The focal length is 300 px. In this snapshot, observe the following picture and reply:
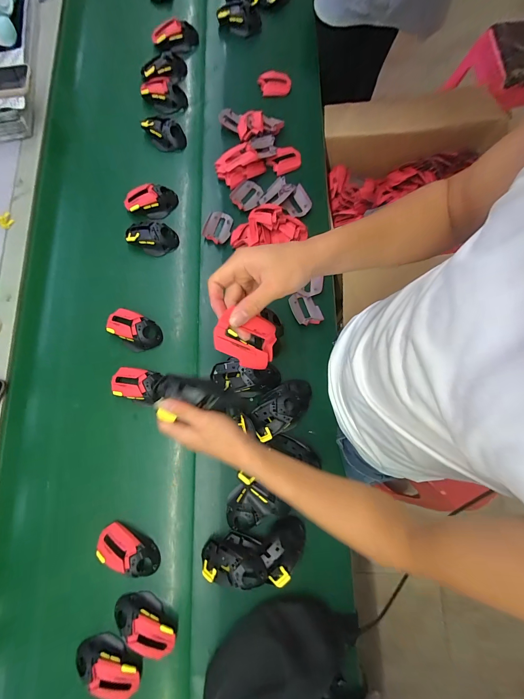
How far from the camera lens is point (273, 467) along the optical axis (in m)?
0.341

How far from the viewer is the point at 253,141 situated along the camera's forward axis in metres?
0.739

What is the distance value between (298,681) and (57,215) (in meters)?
0.992

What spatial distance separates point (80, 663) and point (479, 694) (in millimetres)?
1466

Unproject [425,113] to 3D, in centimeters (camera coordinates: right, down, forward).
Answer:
(39.9, -58.2, 85.1)

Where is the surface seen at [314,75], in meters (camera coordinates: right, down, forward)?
(0.122, -0.684, 0.839)

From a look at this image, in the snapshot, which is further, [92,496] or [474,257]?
[92,496]

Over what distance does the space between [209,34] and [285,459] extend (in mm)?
1116

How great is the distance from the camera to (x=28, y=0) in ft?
2.534

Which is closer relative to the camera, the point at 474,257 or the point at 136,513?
the point at 474,257

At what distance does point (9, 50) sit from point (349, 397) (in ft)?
3.577

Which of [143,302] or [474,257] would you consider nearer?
[474,257]

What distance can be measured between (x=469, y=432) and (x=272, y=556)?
0.398m

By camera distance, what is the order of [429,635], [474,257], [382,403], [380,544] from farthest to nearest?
[429,635], [382,403], [380,544], [474,257]

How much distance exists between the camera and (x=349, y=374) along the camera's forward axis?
0.464 metres

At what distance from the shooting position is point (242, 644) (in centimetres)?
45.7

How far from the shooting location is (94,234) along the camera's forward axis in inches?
26.53

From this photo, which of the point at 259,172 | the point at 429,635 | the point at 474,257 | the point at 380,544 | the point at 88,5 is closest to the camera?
the point at 474,257

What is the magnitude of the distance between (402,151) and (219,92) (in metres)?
0.516

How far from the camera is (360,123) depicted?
86.0 centimetres

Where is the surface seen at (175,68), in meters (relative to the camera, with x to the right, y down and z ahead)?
(-0.223, -0.683, 0.781)

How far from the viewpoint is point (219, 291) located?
0.326 meters

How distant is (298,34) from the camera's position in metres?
0.872
